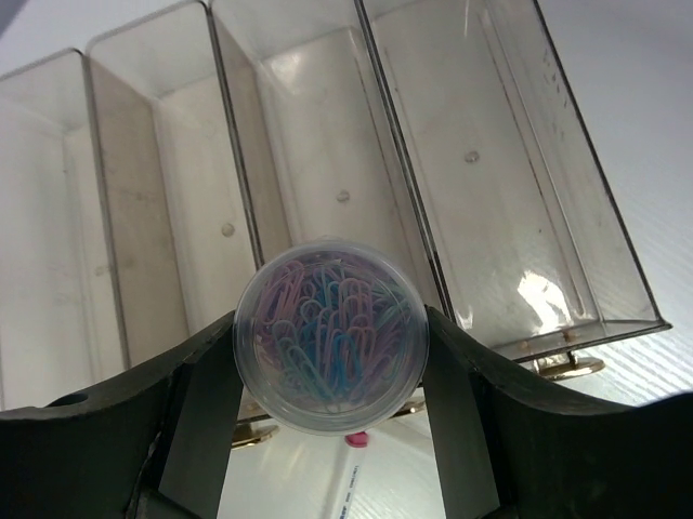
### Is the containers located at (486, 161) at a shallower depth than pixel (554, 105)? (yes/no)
No.

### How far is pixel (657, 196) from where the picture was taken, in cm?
22.2

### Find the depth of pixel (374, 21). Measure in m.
0.267

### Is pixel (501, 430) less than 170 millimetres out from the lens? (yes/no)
Yes.

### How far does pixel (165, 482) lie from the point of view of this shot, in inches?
3.2

